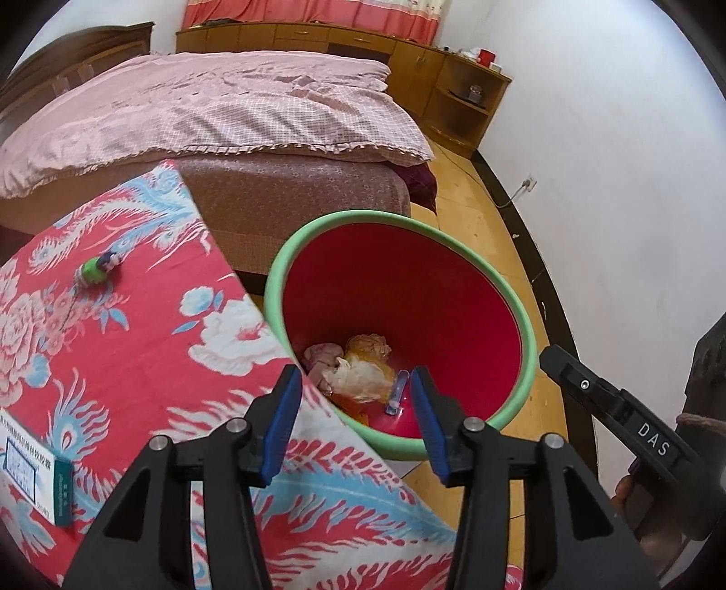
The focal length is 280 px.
how far away is the crumpled cream paper wad @ column 361, row 377 from the camera in this shot
Use a full sentence.
The depth at the crumpled cream paper wad @ column 361, row 377 is 0.367 m.
Range to the pink bed @ column 204, row 114? Use a full sentence.
Judging by eye, the pink bed @ column 204, row 114 is 0.442 m from the camera.
Length of the straight line joining the crumpled cream paper wad @ column 361, row 377 and the small syringe-like tube @ column 395, row 395? Use a full sentence.
The distance from the crumpled cream paper wad @ column 361, row 377 to the small syringe-like tube @ column 395, row 395 is 0.075 m.
The small syringe-like tube @ column 395, row 395 is how far from the camera? Use a full sentence.
The z-distance from the camera to the small syringe-like tube @ column 395, row 395 is 0.404 m.
Give me the range from the camera to the spot at column 343, row 341. Use a full sentence.
From the lens, the spot at column 343, row 341 is about 0.430 m away.
which one closer to camera, the spot at column 538, row 174 or the spot at column 279, row 491? Use a full sentence.
Between the spot at column 538, row 174 and the spot at column 279, row 491, the one closer to the camera is the spot at column 279, row 491.
